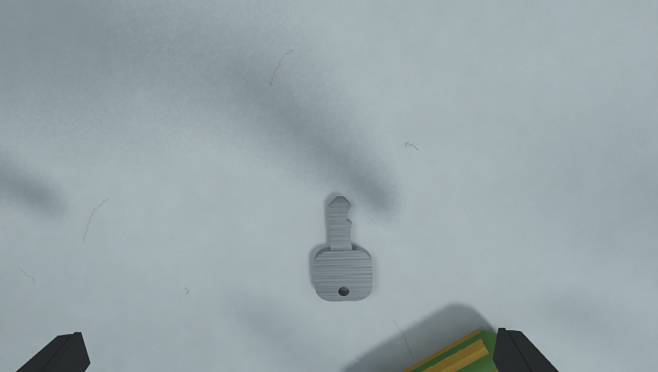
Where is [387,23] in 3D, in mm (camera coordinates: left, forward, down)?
(-17, 120, -48)

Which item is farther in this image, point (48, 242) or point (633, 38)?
point (48, 242)

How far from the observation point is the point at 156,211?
0.142 metres

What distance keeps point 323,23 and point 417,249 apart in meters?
0.082

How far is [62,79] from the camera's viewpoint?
0.418ft

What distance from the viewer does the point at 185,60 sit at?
124mm

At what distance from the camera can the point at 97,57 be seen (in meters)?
0.125

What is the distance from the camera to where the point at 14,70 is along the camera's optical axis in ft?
0.415

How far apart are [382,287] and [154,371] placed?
0.101 m

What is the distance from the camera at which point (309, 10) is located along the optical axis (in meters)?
0.119

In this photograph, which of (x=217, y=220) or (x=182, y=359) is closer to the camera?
(x=217, y=220)

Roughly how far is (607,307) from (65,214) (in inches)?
7.90

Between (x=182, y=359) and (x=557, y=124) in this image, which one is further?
(x=182, y=359)

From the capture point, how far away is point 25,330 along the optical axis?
16.1 cm

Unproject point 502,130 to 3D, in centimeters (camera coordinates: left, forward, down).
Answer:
(-5.6, 13.0, -1.8)

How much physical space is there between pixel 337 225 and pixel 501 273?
0.063 meters

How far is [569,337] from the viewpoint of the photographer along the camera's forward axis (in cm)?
15.6
